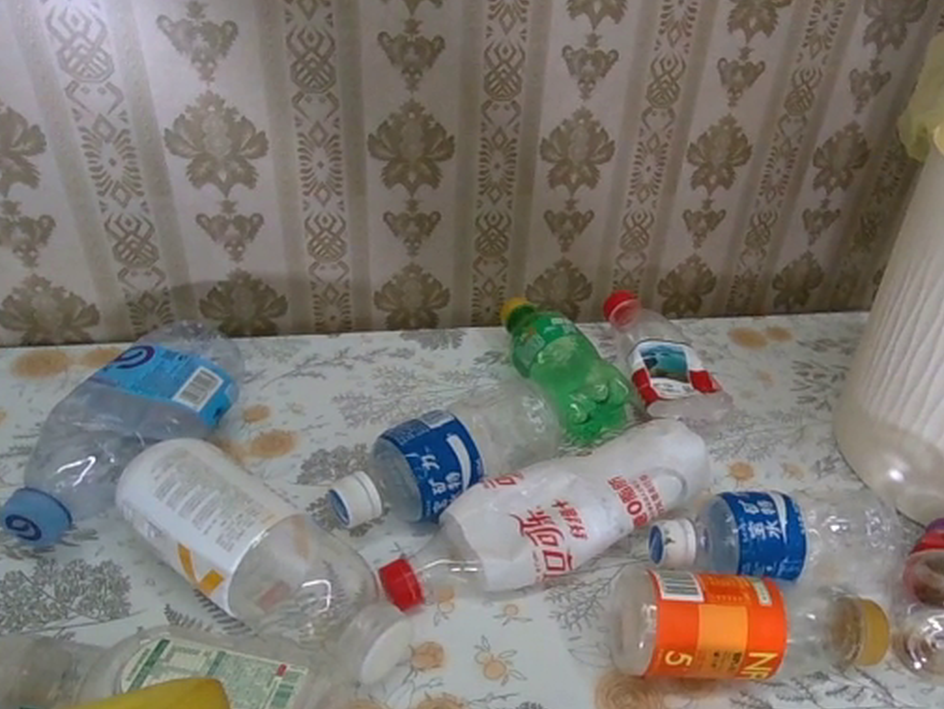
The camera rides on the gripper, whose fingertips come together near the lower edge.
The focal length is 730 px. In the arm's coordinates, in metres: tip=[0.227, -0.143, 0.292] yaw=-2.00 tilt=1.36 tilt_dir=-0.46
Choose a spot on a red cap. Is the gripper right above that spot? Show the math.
Red cap: pixel (397, 575)
Where the gripper would land: below the picture
Gap right in the picture: about -0.074 m
Gap up in the picture: about 0.230 m
Picture right, in the arm's axes = (cos(yaw), sin(yaw)) = (cos(-2.00), sin(-2.00)) = (-0.416, -0.909)
Picture up, in the arm's axes = (-sin(yaw), cos(yaw)) = (0.909, -0.416)
Move = gap right * picture right + gap up * picture up = -0.074 * (-0.416, -0.909) + 0.230 * (0.909, -0.416) = (0.240, -0.028) m
Target = tip + move = (0.227, -0.143) + (0.240, -0.028) = (0.467, -0.171) m
Distance to move = sqrt(0.240^2 + (-0.028)^2) = 0.242 m
Lined up (within 0.02 m)? 0.242 >= 0.02, so no
